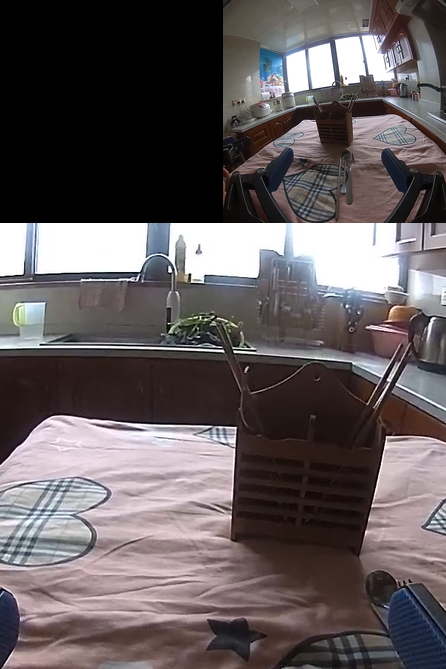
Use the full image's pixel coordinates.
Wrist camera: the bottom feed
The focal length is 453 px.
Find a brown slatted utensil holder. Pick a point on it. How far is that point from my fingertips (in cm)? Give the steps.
Where the fingertips would meet: at (198, 575), depth: about 13.1 cm
Brown slatted utensil holder: at (306, 481), depth: about 43.7 cm
Ahead = object depth - fingertip depth = 43.7 - 13.1 = 30.6 cm
Right of the fingertips: about 10.6 cm
Down from the fingertips: about -1.1 cm
Total distance = sqrt(ahead^2 + right^2 + down^2) = sqrt(30.6^2 + 10.6^2 + (-1.1)^2) = 32.4 cm
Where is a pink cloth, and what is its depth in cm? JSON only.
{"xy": [147, 563], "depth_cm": 41.4}
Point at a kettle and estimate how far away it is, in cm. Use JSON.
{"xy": [432, 339], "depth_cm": 155.1}
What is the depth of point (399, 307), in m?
1.844
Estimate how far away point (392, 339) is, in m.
1.777
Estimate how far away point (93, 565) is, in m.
0.400
